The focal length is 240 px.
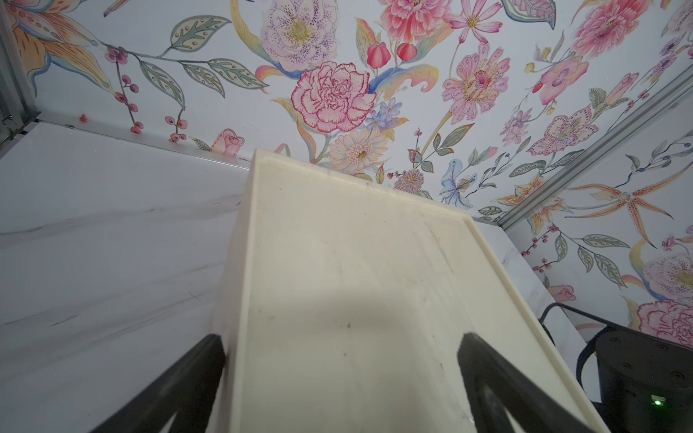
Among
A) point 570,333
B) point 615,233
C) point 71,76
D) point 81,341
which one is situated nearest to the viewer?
point 81,341

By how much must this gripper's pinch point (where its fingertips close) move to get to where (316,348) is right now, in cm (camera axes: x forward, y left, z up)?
(0.7, 1.2, -0.4)

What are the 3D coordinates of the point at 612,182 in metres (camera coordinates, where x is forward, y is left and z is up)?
(0.668, -0.741, 0.073)

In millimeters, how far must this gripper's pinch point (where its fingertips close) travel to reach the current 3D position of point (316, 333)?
16

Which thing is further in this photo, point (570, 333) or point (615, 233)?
point (615, 233)

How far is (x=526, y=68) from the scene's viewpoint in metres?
0.50

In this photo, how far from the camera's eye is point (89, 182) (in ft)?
1.04

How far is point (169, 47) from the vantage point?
35.2 cm

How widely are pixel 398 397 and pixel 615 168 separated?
0.93 meters

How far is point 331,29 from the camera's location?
38.2cm

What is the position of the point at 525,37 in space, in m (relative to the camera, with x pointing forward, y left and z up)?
(0.457, -0.344, 0.307)

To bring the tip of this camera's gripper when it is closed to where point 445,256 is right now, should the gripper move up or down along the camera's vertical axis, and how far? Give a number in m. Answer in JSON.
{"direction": "up", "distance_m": 0.020}

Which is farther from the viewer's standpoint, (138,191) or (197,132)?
(197,132)

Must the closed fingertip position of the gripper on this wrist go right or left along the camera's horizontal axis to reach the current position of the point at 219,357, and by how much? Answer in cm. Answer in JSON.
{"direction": "left", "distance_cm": 4.7}

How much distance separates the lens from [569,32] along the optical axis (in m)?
0.47

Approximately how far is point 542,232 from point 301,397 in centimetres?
96.6

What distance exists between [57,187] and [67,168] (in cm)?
3.2

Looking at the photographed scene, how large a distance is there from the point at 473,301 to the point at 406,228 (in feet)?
0.20

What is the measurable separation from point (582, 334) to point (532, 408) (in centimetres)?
90.9

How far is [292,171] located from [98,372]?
25.0 centimetres

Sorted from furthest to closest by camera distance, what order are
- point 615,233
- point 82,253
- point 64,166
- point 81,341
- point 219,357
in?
point 615,233
point 64,166
point 82,253
point 81,341
point 219,357

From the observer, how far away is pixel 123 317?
247 millimetres

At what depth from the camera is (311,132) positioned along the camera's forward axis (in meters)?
0.49

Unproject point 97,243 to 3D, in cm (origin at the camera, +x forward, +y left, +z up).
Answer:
(27.8, 28.1, -3.4)

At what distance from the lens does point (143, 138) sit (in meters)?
0.42

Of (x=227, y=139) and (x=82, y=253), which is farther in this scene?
(x=227, y=139)

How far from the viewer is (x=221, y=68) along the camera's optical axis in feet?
1.26
